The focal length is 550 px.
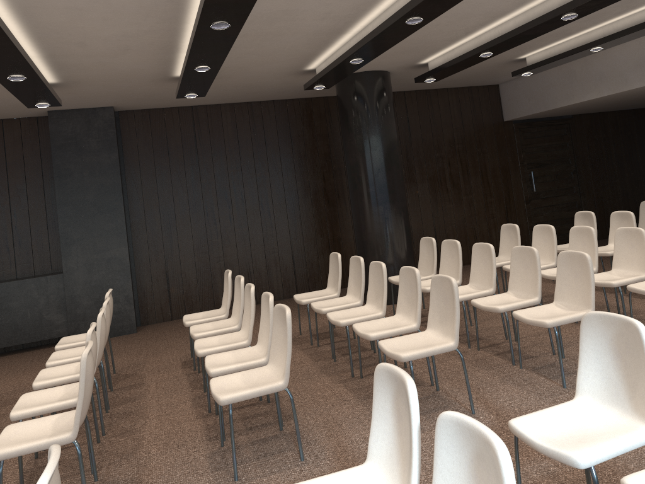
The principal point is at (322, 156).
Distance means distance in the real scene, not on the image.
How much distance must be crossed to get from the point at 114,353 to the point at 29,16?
4264 millimetres

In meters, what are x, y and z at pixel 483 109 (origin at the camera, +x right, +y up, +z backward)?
(2.94, 0.87, -10.10)

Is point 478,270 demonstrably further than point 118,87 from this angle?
No

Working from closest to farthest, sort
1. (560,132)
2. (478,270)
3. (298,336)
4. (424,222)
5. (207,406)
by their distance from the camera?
(207,406), (478,270), (298,336), (424,222), (560,132)

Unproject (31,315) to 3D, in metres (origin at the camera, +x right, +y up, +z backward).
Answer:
(-3.81, -2.08, -7.24)

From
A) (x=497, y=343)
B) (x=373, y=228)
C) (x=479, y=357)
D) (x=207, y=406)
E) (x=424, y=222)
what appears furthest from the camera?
(x=424, y=222)

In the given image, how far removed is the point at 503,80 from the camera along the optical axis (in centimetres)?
991

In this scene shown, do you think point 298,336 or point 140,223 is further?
point 140,223

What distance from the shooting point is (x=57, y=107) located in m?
7.36

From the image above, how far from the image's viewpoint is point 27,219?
25.1ft

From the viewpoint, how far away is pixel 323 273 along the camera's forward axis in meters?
8.87

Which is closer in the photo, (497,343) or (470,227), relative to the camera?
(497,343)

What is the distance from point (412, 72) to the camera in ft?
26.3

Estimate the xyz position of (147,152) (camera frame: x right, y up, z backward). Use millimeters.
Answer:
(-2610, 58, -8212)

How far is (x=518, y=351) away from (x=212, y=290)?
484 centimetres

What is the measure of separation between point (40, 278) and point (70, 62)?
3.47 m

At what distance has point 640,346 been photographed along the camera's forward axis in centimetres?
241

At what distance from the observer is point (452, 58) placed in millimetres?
6879

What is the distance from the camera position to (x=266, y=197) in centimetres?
871

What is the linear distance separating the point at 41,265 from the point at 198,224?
2.18 meters

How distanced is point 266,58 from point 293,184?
10.2 feet

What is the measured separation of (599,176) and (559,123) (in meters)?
1.35

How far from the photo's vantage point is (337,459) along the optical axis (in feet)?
11.0
